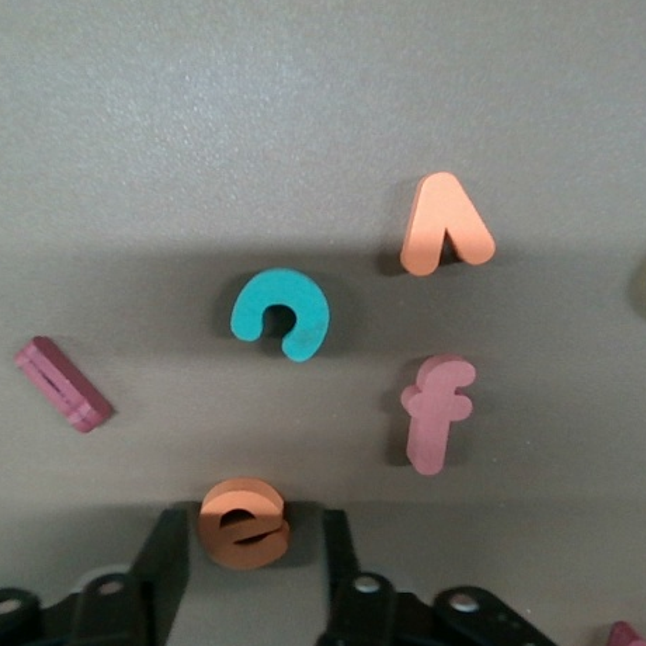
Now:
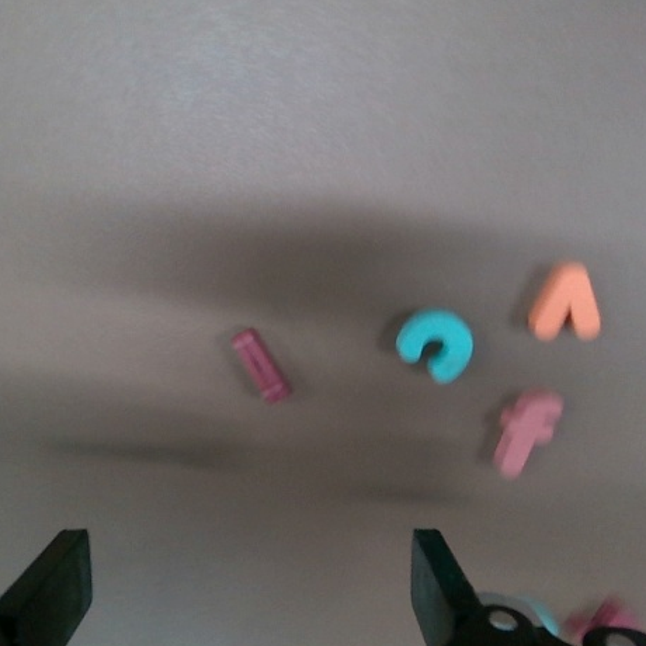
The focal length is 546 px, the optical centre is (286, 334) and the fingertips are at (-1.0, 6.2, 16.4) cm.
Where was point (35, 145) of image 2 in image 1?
out of view
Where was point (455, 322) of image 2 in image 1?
[296, 278]
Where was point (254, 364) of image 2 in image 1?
[48, 382]
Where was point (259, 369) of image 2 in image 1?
[55, 387]
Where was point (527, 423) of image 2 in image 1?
[434, 399]
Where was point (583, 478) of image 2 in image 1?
[534, 459]
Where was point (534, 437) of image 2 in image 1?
[448, 415]
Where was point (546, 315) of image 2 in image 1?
[419, 246]
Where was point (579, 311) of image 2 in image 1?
[460, 232]
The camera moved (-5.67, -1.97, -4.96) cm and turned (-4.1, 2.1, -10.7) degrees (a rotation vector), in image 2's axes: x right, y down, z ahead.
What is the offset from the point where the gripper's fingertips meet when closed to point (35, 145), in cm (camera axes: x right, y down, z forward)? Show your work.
Match in image 1: out of view, so can't triangulate
Depth by eye ≈ 17.3 cm
Right of the camera = (x - centre x) * depth / focal length = (35 - 286) * 17.3 / 546 = -8.0 cm
Down from the camera = (y - centre y) * depth / focal length = (145 - 334) * 17.3 / 546 = -6.0 cm
Offset = (right, down, depth) - fingertips = (-8.0, -6.0, 17.3) - (-1.0, 6.2, 16.4) = (-7.0, -12.2, 0.9) cm
Between the fingers? no
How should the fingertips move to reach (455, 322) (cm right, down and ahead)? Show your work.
Match in image 1: (296, 278)
Lens distortion: small
With the camera's turn undone = (296, 278) rotated by (4.1, -2.1, 10.7) degrees = (290, 239)
Disparity in x = 290 - 455 = -165 px
Pixels from centre = 290 - 286 = 4 px
Depth = (focal length * move right - pixels from centre * move ahead) / disparity = (546 * (-5.67) - 4 * (-4.96)) / (-165) = (-3095.82 - (-19.84)) / (-165) = -3075.98 / (-165) = 18.6 cm
Right of the camera = (x - centre x) * depth / focal length = (455 - 286) * 18.6 / 546 = 5.8 cm
Down from the camera = (y - centre y) * depth / focal length = (322 - 334) * 18.6 / 546 = -0.4 cm
Offset = (right, down, depth) - fingertips = (5.8, -0.4, 18.6) - (-1.0, 6.2, 16.4) = (6.8, -6.6, 2.2) cm
Between the fingers? no
